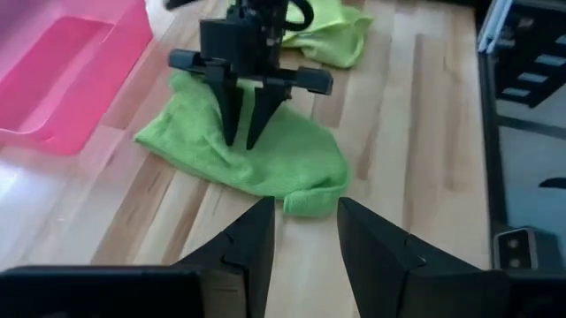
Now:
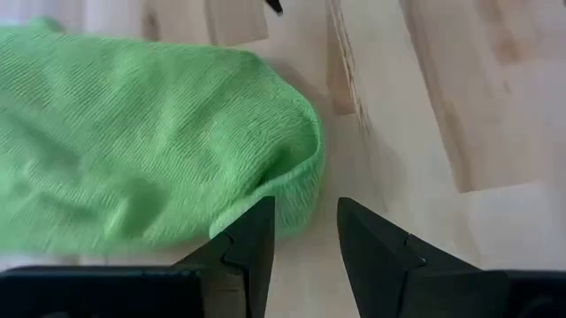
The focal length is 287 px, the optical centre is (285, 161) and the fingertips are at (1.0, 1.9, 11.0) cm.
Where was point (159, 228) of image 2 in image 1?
[264, 189]
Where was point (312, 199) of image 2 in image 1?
[334, 202]
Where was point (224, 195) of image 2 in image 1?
[296, 186]
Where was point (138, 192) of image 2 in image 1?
[259, 169]
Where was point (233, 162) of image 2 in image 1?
[305, 175]
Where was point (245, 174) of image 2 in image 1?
[308, 181]
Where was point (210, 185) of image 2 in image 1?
[292, 180]
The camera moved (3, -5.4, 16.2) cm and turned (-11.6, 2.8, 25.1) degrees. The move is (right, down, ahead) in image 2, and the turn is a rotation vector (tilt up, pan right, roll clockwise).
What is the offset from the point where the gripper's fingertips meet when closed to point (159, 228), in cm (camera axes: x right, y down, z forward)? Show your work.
In image 1: (264, 189)
Lens distortion: small
With the camera's turn undone = (264, 189) rotated by (11.6, -2.8, -25.1) degrees = (252, 142)
Parallax in x = 252 − 159 = 93 px
Pixels from centre = 252 − 285 = -33 px
Depth = (focal length × move right − pixels from centre × move ahead) / parallax = (287 × 3 − (-33) × 16.2) / 93 = (861 − (-534.6)) / 93 = 1395.6 / 93 = 15.0 cm
Right of the camera = (x − centre x) × depth / focal length = (159 − 285) × 15.0 / 287 = -6.6 cm
Down from the camera = (y − centre y) × depth / focal length = (228 − 161) × 15.0 / 287 = 3.5 cm
From the fingertips = (right, down, depth) − fingertips = (-6.6, 3.5, 15.0) − (1.0, 1.9, 11.0) = (-7.6, 1.6, 4.0) cm
Between the fingers? no
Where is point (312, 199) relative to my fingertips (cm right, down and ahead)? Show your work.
In image 1: (334, 202)
Lens distortion: small
With the camera's turn undone = (334, 202) rotated by (11.6, -2.8, -25.1) degrees = (320, 124)
Parallax in y = 124 − 199 = -75 px
Pixels from centre = 124 − 161 = -37 px
Depth = (focal length × move down − pixels from centre × move ahead) / parallax = (287 × (-5.4) − (-37) × 16.2) / (-75) = (-1549.8 − (-599.4)) / (-75) = -950.4 / (-75) = 12.7 cm
Right of the camera = (x − centre x) × depth / focal length = (312 − 285) × 12.7 / 287 = 1.2 cm
Down from the camera = (y − centre y) × depth / focal length = (199 − 161) × 12.7 / 287 = 1.7 cm
From the fingertips = (right, down, depth) − fingertips = (1.2, 1.7, 12.7) − (1.0, 1.9, 11.0) = (0.2, -0.2, 1.7) cm
Between the fingers? no
